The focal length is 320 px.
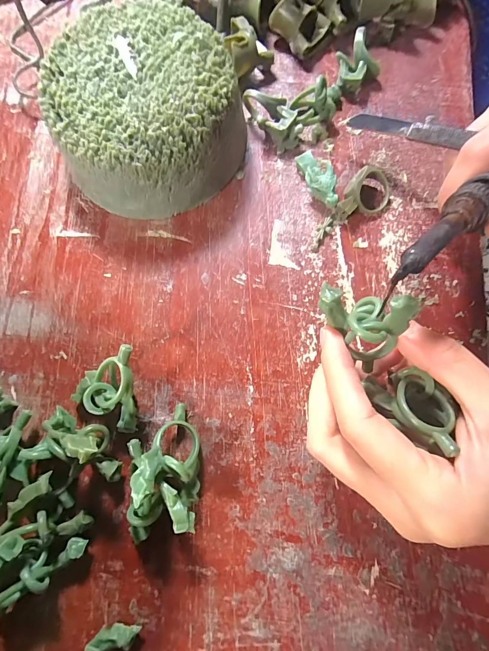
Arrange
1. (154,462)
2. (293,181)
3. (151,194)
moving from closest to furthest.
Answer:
(154,462), (151,194), (293,181)

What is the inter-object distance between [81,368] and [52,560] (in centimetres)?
9.1

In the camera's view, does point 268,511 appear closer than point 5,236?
Yes

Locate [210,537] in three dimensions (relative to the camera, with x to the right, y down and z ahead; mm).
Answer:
(-17, 106, 161)

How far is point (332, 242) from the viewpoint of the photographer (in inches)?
7.63

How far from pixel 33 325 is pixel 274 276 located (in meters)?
0.141

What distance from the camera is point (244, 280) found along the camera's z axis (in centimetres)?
19.0

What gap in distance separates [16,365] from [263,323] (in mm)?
139

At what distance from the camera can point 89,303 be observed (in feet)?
0.616

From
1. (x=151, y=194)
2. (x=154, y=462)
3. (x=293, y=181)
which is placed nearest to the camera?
(x=154, y=462)

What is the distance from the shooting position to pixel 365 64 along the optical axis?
20.5 cm

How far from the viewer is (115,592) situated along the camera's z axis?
157 mm

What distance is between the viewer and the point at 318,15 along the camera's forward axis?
0.689ft

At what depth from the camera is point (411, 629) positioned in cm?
15.1

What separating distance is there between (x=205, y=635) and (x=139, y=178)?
0.227 m

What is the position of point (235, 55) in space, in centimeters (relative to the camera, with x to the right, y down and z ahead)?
(-0.5, -16.6, 20.0)

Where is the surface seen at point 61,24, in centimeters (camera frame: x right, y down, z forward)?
(-12.9, -21.2, 23.1)

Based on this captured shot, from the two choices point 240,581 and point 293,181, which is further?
point 293,181

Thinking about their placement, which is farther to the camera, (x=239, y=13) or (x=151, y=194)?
(x=239, y=13)

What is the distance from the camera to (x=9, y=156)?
0.681 ft

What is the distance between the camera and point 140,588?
157 millimetres

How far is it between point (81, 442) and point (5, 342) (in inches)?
3.46

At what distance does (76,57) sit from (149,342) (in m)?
0.151
